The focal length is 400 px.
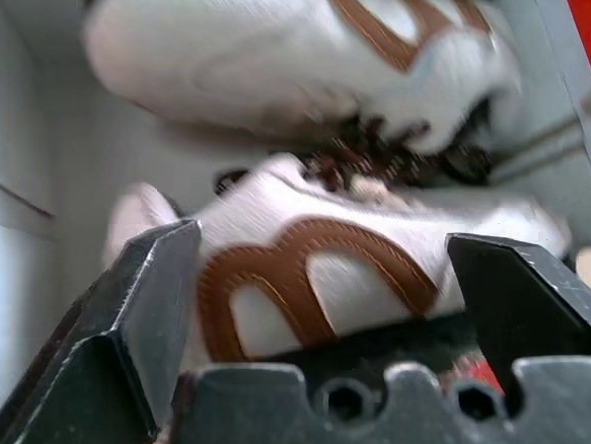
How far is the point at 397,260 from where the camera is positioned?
10.6 centimetres

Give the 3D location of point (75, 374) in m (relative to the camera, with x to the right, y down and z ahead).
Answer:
(-0.030, 0.021, 0.055)

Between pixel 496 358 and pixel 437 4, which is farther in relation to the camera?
pixel 437 4

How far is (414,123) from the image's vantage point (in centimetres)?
14.6

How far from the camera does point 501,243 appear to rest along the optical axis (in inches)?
3.25

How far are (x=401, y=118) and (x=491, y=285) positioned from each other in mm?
78

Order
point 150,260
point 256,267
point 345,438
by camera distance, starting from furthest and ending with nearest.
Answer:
1. point 256,267
2. point 150,260
3. point 345,438

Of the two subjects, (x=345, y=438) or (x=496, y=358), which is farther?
(x=496, y=358)

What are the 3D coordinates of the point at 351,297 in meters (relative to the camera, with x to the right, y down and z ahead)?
(0.015, 0.020, 0.106)

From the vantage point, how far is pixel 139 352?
6.3 cm

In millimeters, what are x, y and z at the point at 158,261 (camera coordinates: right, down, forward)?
(-26, 7, 76)

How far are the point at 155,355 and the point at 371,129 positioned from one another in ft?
0.366

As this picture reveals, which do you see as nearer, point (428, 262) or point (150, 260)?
point (150, 260)

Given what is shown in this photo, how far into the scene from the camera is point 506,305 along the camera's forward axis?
0.079m

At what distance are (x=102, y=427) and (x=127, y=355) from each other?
11 millimetres

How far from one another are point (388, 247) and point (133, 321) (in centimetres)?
6.8

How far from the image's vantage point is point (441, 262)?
11.0cm

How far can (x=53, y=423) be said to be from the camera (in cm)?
5.1

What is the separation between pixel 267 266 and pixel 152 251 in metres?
0.036

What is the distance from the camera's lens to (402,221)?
11.7 centimetres

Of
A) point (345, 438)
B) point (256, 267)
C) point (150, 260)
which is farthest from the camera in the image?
point (256, 267)

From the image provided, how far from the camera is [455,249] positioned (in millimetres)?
101

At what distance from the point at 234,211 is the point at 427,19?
0.089 meters
